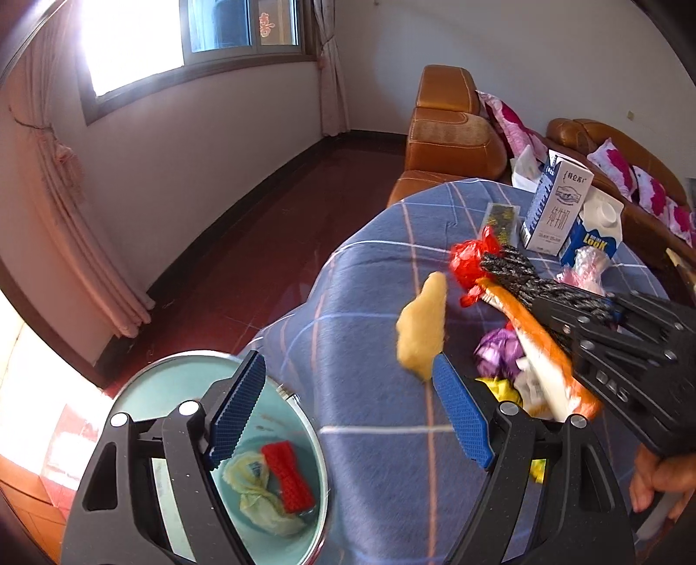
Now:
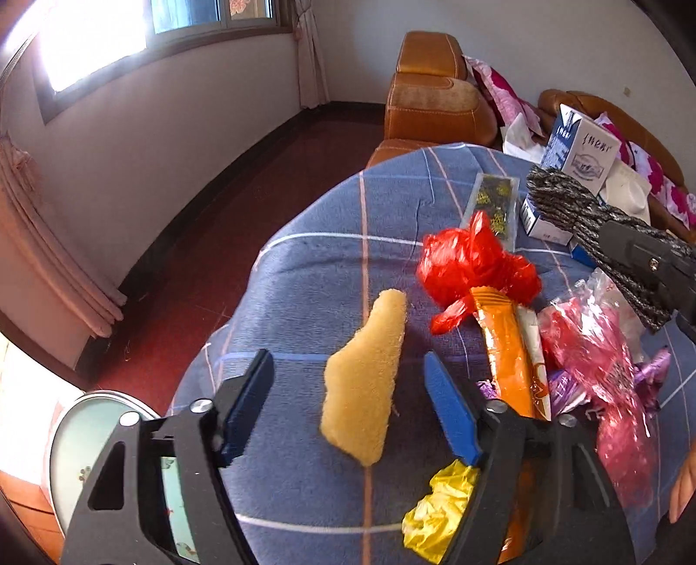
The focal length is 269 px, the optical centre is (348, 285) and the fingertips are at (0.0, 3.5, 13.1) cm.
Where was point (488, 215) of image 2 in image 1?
[496, 233]
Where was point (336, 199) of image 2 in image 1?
[387, 218]
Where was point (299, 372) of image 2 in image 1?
[378, 324]
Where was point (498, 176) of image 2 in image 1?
[504, 204]
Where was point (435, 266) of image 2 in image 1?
[461, 260]
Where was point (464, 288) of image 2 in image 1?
[480, 275]
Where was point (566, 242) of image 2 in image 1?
[555, 253]
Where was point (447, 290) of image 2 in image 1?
[470, 277]
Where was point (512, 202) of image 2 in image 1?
[514, 224]
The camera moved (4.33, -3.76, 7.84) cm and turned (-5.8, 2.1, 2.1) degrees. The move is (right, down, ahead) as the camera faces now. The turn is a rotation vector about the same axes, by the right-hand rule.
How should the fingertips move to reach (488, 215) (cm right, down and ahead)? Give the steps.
Same point in image 1: (496, 233)
Lens distortion: too large to triangulate
Depth ≈ 20.5 cm
Right of the camera ≈ 12.2 cm
Down from the camera ≈ -6.1 cm
From the fingertips = (right, down, depth) - fingertips = (12.2, -6.1, 20.5) - (0.0, 3.5, 13.1) = (12.2, -9.6, 7.4) cm
Would the fingertips close on that exact spot? no
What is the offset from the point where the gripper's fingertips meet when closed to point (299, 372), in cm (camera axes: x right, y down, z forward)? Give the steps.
Same point in image 1: (378, 324)
Lens distortion: small
Corrected for the turn = (378, 324) rotated by (5.8, -2.1, -2.1) degrees = (369, 295)
Parallax in y = 295 - 372 = -77 px
Pixels from centre = 295 - 285 = 10 px
Depth = (focal length · move down - pixels from centre · move ahead) / parallax = (269 · (-3.76) - 10 · 7.84) / (-77) = (-1011.44 - 78.4) / (-77) = -1089.84 / (-77) = 14.2 cm
Right of the camera ≈ -2.7 cm
Down from the camera ≈ 4.8 cm
From the fingertips = (right, down, depth) - fingertips = (-2.7, 4.8, 14.2) - (0.0, 3.5, 13.1) = (-2.7, 1.3, 1.1) cm
Would the fingertips close on that exact spot? maybe
